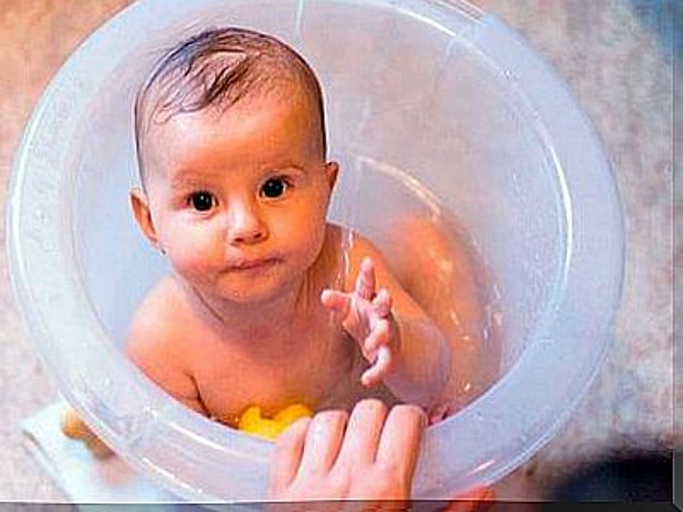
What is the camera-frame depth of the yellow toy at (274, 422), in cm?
144.8
